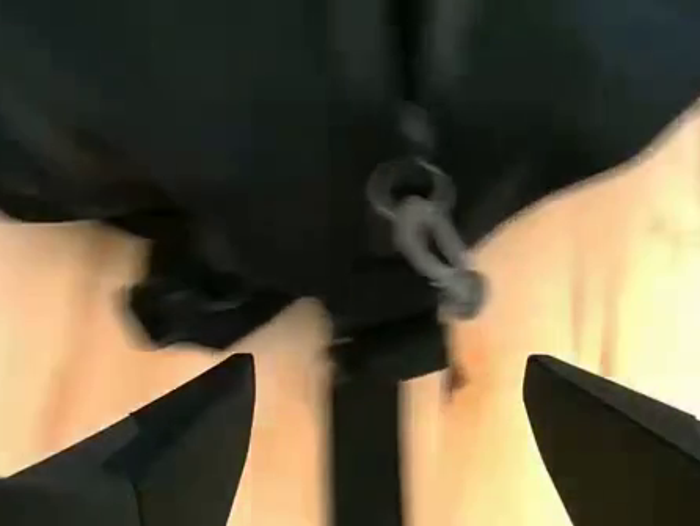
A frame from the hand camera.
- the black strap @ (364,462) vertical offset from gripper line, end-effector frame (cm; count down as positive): +5.4
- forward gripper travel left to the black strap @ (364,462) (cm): 3.9
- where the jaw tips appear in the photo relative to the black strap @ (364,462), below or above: above
